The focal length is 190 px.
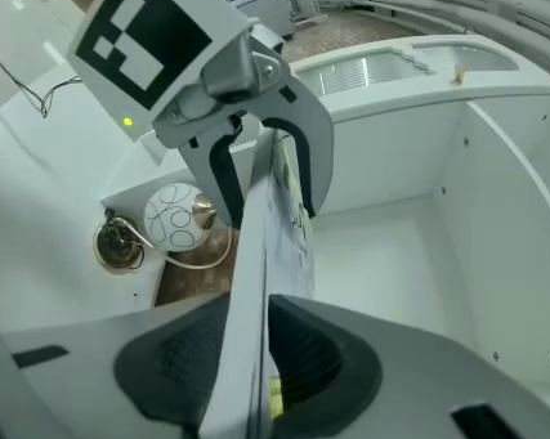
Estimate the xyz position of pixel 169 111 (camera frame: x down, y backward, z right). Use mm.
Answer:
(-70, -103, -68)

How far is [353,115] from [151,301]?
640 mm

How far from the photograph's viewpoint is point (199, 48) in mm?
63

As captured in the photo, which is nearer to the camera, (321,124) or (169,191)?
(321,124)

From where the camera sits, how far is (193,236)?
0.32 m

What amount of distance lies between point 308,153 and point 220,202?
82 mm

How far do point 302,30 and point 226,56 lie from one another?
2964mm

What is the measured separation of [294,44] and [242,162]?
2.09 meters

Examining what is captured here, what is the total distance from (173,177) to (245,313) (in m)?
0.33

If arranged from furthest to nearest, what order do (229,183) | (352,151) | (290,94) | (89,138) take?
1. (89,138)
2. (352,151)
3. (229,183)
4. (290,94)

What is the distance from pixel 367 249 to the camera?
0.39 metres

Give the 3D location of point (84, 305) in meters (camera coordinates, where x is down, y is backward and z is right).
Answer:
(0.235, -0.343, -0.473)

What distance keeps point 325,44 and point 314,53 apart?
0.23 metres

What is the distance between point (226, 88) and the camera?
81 millimetres

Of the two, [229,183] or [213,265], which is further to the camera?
[213,265]

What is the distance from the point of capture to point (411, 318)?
0.30 meters

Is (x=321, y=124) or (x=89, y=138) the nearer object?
(x=321, y=124)

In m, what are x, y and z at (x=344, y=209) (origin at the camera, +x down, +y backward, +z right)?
(-0.022, -0.440, 0.160)

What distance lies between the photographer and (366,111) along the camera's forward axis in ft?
0.77

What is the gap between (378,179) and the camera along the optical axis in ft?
1.16

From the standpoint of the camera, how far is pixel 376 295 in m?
0.34

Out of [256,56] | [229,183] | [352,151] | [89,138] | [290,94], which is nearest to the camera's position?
[256,56]

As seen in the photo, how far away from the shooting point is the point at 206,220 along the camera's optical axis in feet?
1.07
